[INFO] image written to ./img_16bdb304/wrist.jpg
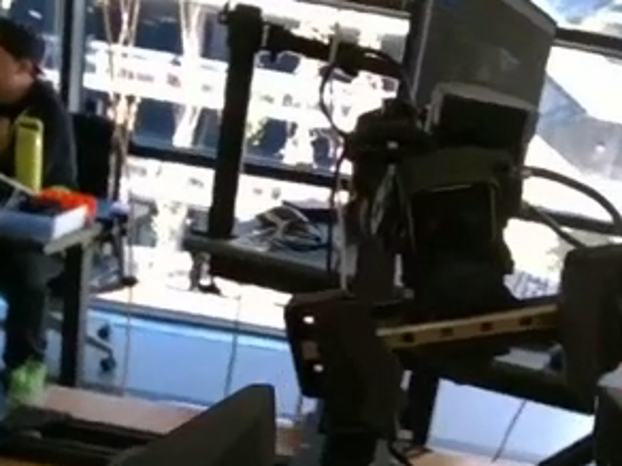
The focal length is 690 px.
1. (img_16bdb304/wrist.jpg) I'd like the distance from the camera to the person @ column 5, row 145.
about 248 cm
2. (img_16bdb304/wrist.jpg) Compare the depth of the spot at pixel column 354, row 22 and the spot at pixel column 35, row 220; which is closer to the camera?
the spot at pixel column 35, row 220
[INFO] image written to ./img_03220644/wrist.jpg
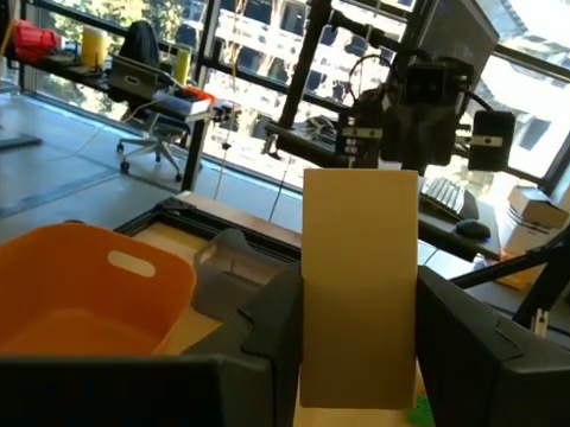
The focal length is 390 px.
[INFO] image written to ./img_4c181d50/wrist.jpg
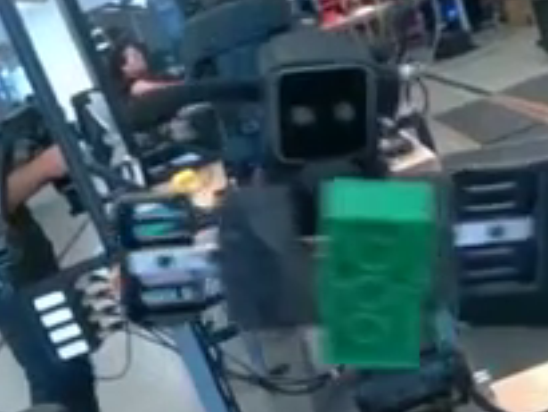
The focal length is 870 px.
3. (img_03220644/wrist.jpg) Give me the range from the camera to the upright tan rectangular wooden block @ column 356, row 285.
about 9 cm
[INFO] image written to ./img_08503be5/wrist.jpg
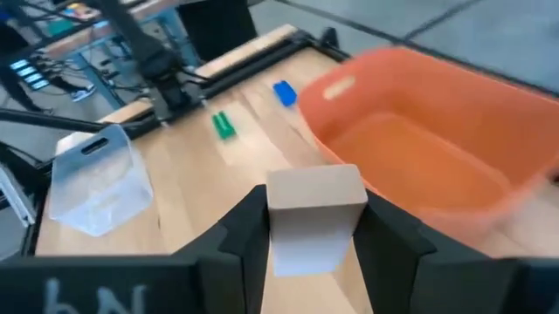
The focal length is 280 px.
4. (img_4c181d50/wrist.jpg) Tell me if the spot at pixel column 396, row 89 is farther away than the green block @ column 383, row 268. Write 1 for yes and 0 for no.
1
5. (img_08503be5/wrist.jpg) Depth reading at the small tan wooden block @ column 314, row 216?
about 9 cm
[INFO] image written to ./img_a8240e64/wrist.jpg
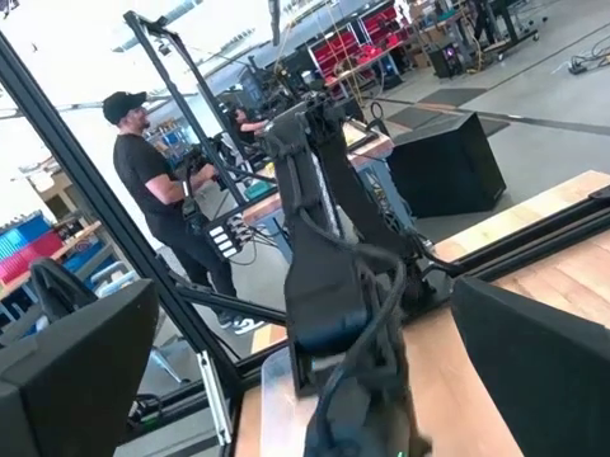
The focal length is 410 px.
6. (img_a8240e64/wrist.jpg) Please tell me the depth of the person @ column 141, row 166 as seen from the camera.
about 208 cm
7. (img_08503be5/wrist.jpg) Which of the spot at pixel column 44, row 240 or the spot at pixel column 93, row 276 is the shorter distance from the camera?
the spot at pixel column 93, row 276
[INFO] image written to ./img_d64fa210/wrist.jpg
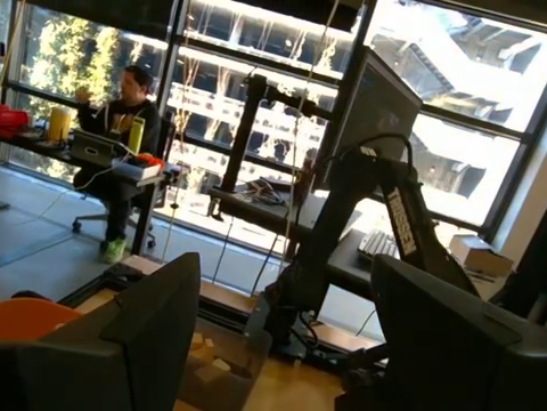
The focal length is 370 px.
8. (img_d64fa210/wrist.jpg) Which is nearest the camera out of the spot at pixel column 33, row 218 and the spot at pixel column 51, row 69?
the spot at pixel column 33, row 218
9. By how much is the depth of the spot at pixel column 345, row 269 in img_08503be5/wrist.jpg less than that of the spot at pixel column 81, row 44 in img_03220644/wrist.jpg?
196 cm
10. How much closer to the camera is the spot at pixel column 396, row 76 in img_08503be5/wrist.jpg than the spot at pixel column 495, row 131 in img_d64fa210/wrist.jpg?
301 cm
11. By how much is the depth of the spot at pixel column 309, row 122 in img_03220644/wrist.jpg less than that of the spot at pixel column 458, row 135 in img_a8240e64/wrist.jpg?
92 cm
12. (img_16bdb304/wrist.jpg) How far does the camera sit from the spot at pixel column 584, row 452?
about 67 cm
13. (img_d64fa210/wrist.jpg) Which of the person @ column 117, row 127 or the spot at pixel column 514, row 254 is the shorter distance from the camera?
the person @ column 117, row 127
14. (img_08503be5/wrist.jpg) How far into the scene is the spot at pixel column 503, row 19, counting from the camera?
about 204 cm
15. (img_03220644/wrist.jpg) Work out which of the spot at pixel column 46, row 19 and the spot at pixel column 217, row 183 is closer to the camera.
the spot at pixel column 217, row 183
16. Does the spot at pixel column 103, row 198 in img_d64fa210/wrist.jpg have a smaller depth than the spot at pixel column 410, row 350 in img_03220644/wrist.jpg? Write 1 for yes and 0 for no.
0
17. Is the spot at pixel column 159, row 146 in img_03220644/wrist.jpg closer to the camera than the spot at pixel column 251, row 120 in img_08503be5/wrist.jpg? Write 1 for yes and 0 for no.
0
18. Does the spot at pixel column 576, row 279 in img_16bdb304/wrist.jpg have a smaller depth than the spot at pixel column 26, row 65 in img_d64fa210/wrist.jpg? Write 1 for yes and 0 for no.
1
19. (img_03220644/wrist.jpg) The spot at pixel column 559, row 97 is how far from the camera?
about 313 cm
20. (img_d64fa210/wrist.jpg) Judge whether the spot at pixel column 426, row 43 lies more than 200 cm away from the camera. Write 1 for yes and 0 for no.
1
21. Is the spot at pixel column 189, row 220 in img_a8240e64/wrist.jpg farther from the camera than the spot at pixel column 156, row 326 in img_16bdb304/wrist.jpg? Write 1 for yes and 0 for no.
0
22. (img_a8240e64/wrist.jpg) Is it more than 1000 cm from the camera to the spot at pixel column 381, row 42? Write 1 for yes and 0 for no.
0
